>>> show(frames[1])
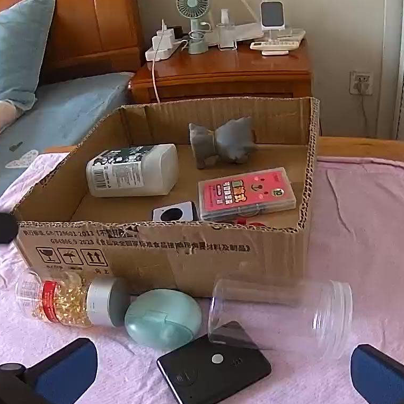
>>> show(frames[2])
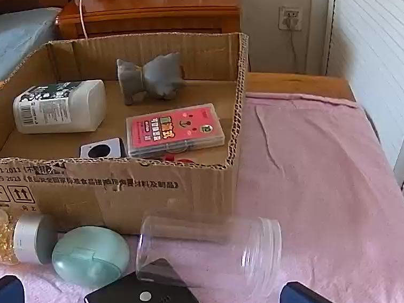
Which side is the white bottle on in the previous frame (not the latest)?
left
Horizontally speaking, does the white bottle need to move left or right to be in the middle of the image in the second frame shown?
right
